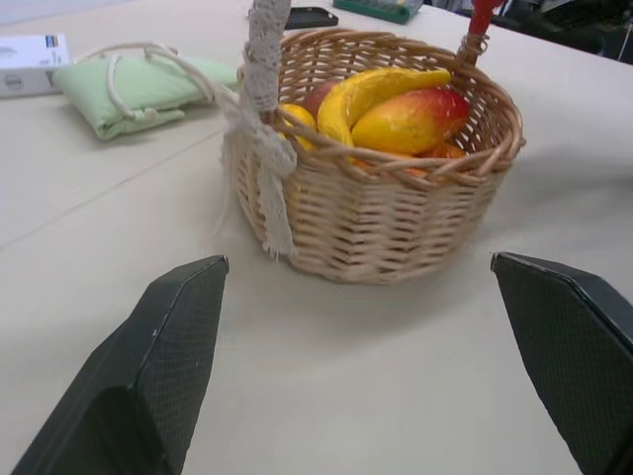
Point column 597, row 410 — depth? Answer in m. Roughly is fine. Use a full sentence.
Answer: Point column 597, row 410 lies at roughly 0.06 metres from the camera.
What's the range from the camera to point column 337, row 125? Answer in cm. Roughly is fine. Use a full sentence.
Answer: Point column 337, row 125 sits 25 centimetres from the camera.
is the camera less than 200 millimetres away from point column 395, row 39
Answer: No
